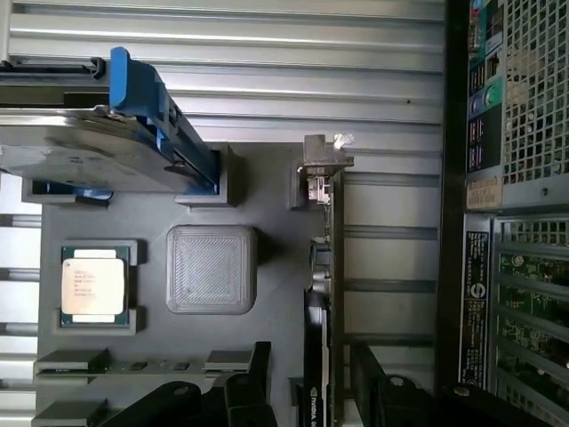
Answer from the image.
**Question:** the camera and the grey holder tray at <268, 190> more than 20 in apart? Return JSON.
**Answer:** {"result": false}

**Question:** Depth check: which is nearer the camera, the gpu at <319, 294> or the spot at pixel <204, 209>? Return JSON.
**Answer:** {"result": "gpu at <319, 294>"}

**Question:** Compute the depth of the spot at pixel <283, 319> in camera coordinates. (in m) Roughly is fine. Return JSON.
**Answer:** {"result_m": 0.25}

